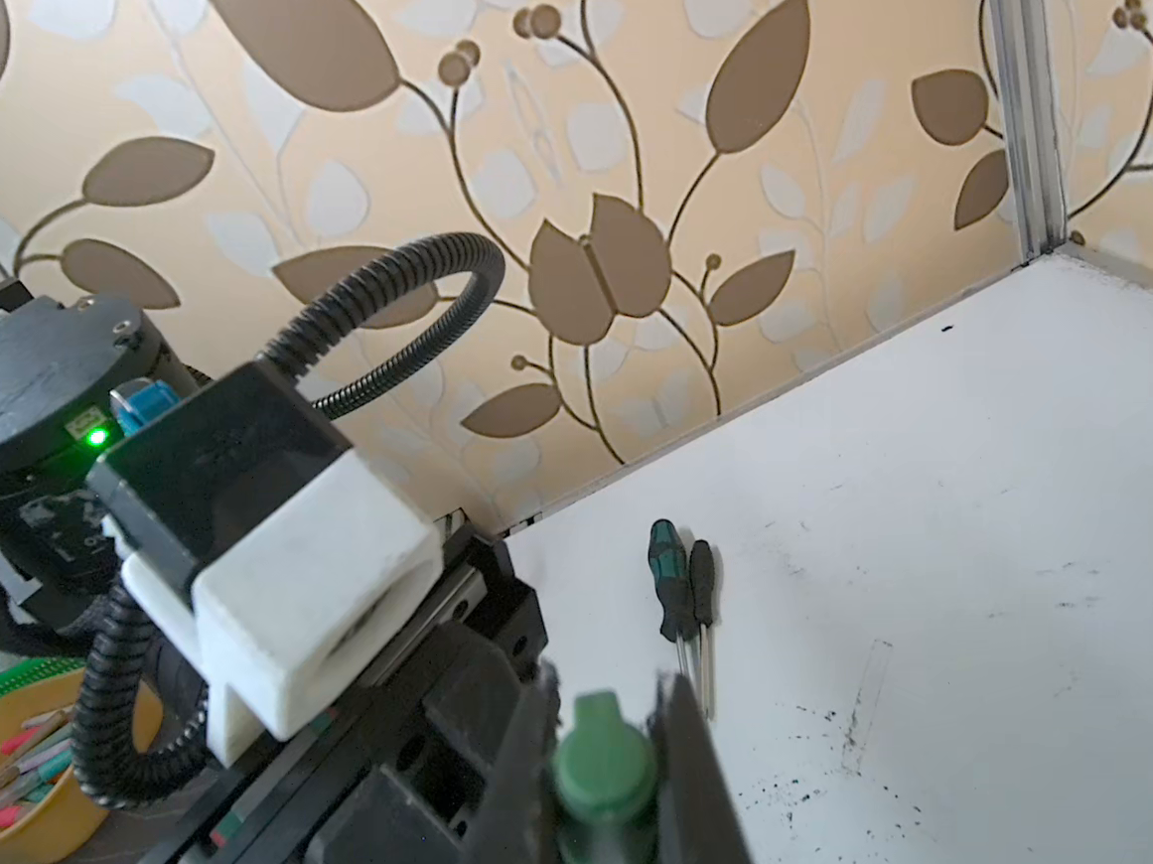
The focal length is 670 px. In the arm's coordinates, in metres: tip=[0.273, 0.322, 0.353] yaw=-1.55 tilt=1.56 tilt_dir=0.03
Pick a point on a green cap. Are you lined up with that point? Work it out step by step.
Green cap: at (606, 757)
Going straight down, the gripper lands: below the image
Error right in the image ≈ 0.008 m
Error up in the image ≈ -0.015 m, ignoring height (the point only appears above the landing spot because of the viewpoint)
Image right, in the arm's axes = (cos(yaw), sin(yaw)) = (cos(-1.55), sin(-1.55)) = (0.021, -1.000)
Image up, in the arm's axes = (-sin(yaw), cos(yaw)) = (1.000, 0.021)
Move = error right × image right + error up × image up = 0.008 × (0.021, -1.000) + (-0.015) × (1.000, 0.021) = (-0.015, -0.008) m
New position = tip + move = (0.273, 0.322) + (-0.015, -0.008) = (0.258, 0.314) m
Distance to move = √((-0.015)² + (-0.008)²) = 0.017 m
Lined up (within 0.02 m)? 0.017 < 0.02, so yes
